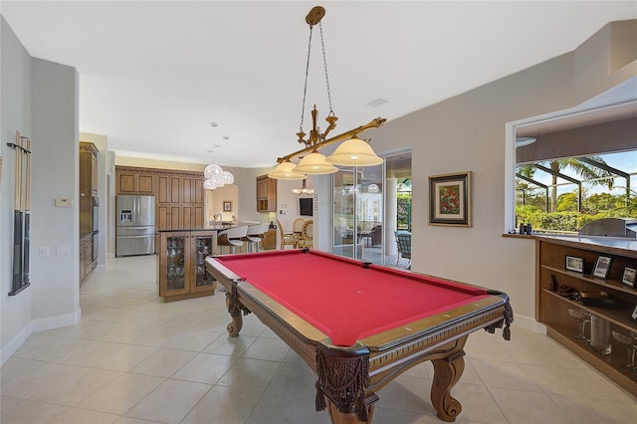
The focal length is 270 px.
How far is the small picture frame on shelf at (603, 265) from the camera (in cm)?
236.2
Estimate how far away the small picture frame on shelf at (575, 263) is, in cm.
262.1
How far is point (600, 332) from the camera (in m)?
2.418
